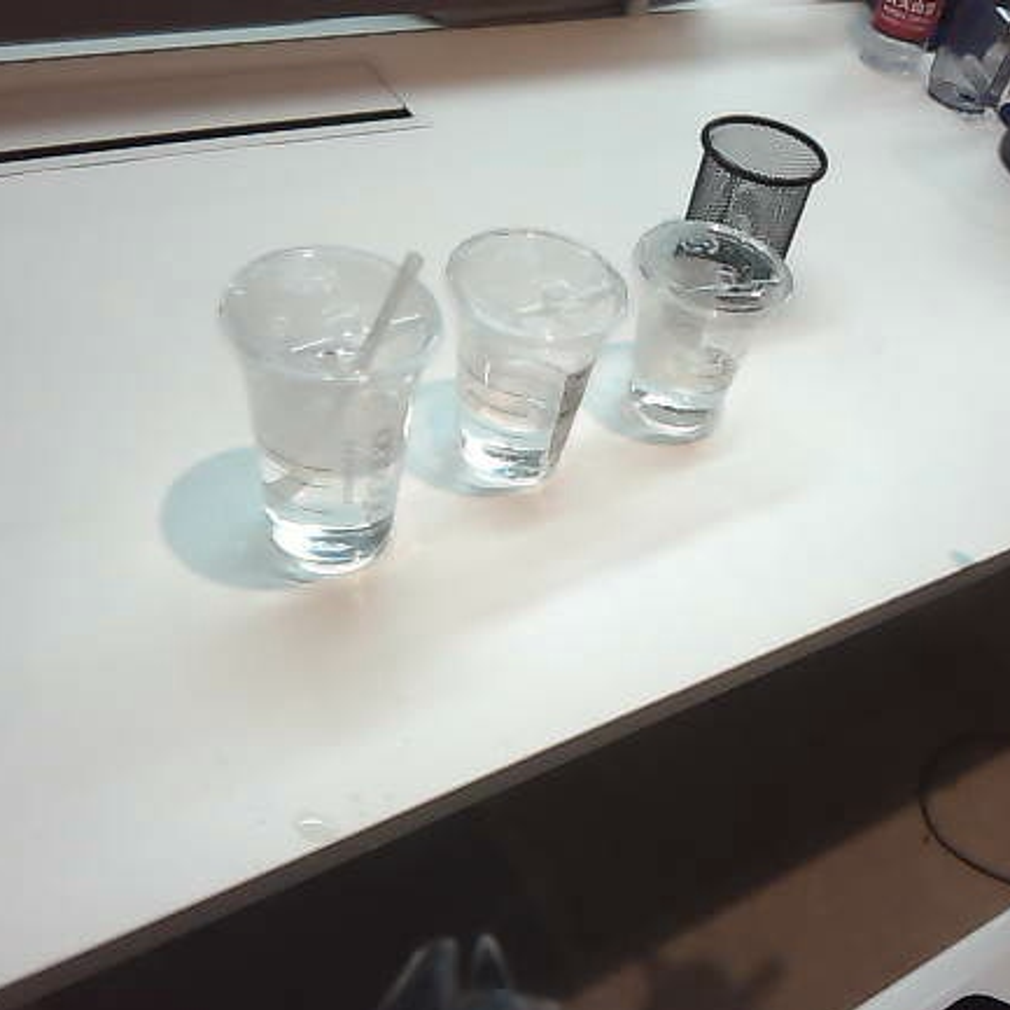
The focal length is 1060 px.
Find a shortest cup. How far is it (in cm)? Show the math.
Pixel: (714, 281)
Opposite edges: (633, 409), (737, 229)
Apparent size = √((737 − 633)² + (409 − 229)²) = 208 px
True size ≈ 12.5 cm
Distance = focal length × true size / apparent size = 1060 × 12.5 / 208 = 63.7 cm
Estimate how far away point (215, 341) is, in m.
0.667
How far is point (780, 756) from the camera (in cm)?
134.5
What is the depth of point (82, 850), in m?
0.449
